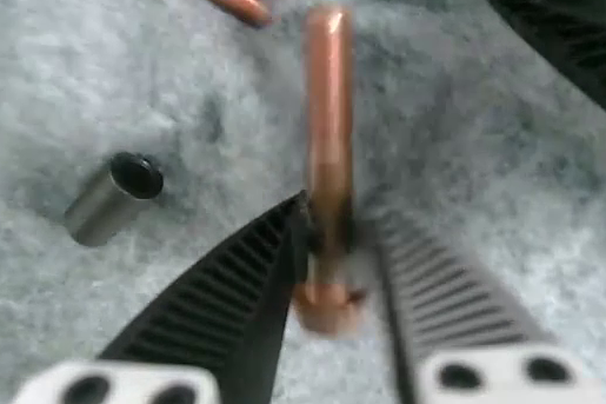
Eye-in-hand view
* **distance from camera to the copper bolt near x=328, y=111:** 12.5 centimetres.
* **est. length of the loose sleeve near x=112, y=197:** 3.8 centimetres.
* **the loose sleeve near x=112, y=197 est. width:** 1.8 centimetres.
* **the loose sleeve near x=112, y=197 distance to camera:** 17.2 centimetres.
